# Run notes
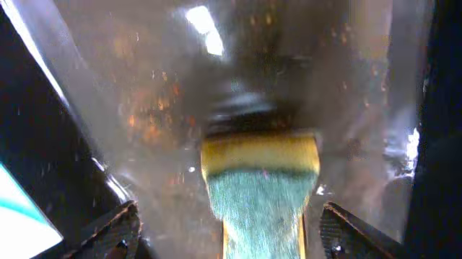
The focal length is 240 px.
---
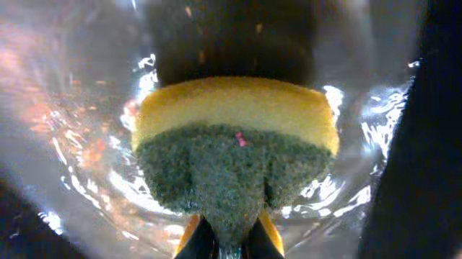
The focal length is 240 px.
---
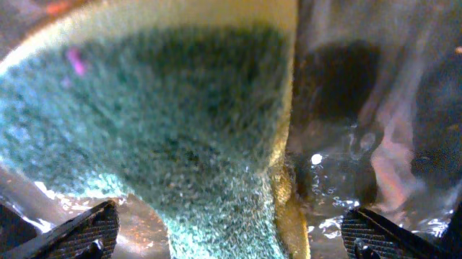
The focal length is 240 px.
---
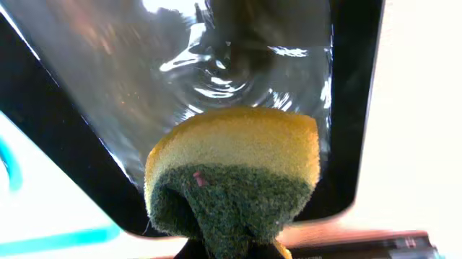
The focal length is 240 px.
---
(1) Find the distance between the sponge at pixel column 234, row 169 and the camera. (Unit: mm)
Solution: About 67 mm from the camera.
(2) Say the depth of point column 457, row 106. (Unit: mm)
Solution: It's roughly 168 mm from the lens.
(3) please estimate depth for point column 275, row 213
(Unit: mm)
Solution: The camera is 66 mm from point column 275, row 213.
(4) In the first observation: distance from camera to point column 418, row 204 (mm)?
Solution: I'd say 126 mm.
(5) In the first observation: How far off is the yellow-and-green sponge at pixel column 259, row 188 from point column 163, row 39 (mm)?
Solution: About 80 mm apart.
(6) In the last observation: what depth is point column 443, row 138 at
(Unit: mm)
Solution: Depth: 187 mm.
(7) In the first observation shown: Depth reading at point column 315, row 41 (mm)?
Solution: It's roughly 101 mm from the lens.
